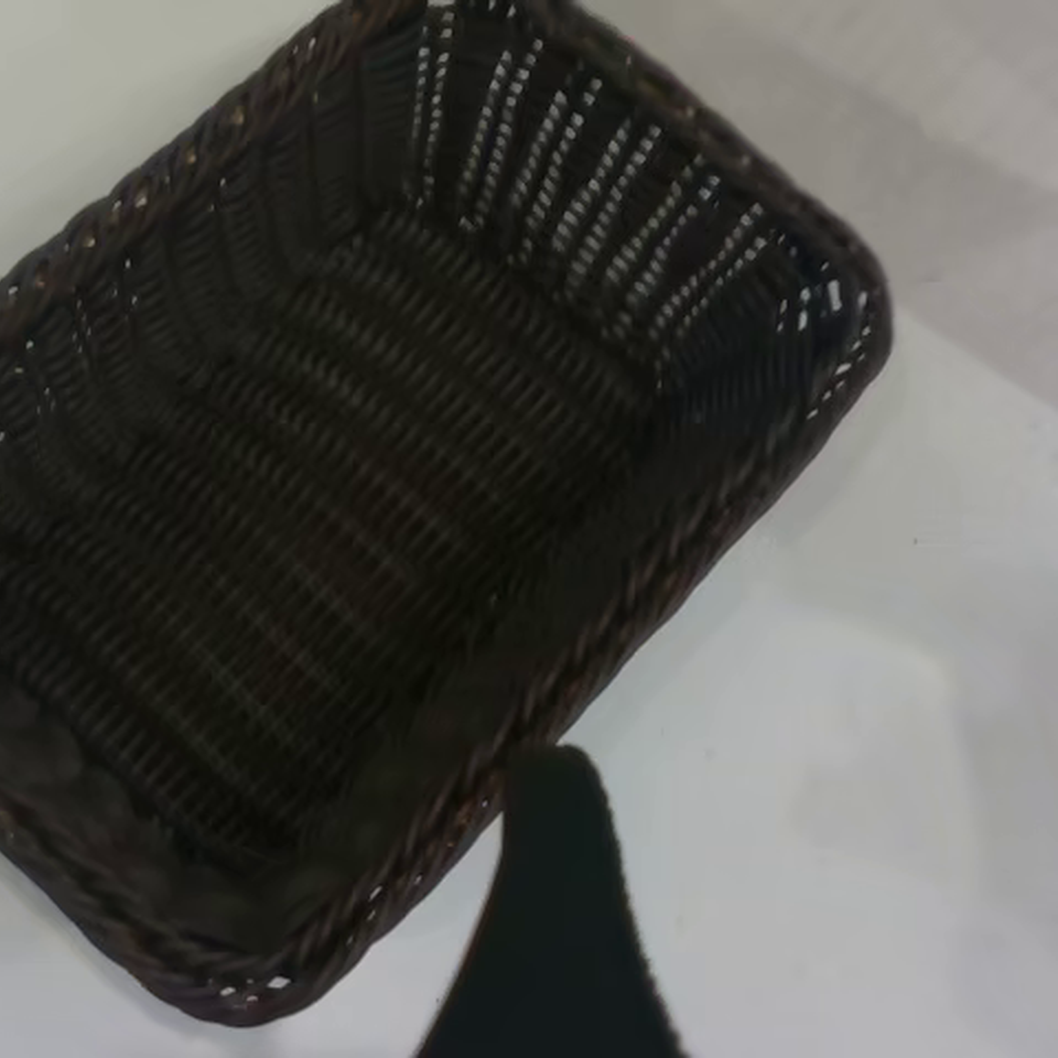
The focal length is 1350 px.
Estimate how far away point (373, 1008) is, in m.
0.431
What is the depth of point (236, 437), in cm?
47.7
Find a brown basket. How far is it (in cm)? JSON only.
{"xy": [276, 508], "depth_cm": 46.8}
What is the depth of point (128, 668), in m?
0.442
